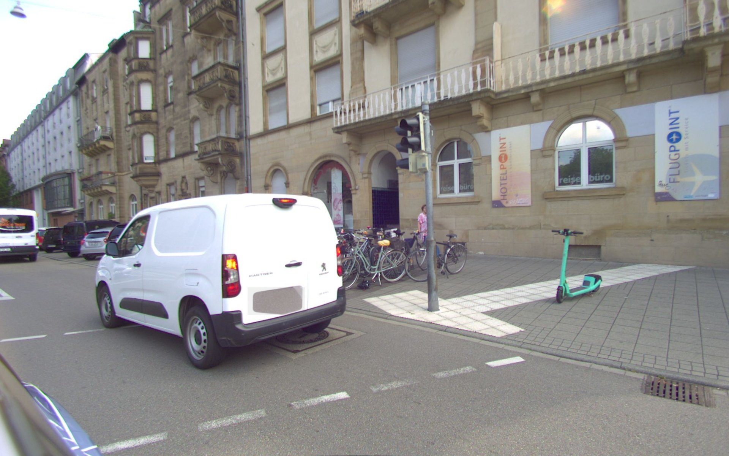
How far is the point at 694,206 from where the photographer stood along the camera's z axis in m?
8.29

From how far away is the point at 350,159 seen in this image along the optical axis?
48.8ft

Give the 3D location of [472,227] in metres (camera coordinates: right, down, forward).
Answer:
(3.51, 0.02, 11.67)

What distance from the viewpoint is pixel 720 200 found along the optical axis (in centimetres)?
802

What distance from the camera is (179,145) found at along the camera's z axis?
24708 mm

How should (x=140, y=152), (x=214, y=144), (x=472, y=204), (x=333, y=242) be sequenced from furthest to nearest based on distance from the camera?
(x=140, y=152)
(x=214, y=144)
(x=472, y=204)
(x=333, y=242)

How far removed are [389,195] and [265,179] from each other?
6726 mm

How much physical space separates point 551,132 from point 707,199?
143 inches

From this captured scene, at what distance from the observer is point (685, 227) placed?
8.42 meters

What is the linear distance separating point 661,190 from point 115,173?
36.0 meters

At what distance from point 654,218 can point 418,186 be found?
254 inches

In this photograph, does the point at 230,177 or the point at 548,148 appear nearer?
the point at 548,148

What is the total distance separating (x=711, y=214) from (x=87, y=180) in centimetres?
4142

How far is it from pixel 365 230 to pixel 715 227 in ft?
27.5

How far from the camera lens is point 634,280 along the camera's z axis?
7370 mm

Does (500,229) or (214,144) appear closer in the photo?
(500,229)

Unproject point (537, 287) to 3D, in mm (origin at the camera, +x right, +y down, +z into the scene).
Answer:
(3340, 1106, 7093)

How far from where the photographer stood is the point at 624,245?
914 cm

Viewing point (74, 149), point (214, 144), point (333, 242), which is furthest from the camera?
point (74, 149)

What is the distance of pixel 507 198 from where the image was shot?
10902 mm

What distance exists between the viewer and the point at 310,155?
53.7 ft

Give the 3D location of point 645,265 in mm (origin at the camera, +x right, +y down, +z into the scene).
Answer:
(6535, 851, 8627)

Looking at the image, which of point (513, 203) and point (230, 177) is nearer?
point (513, 203)
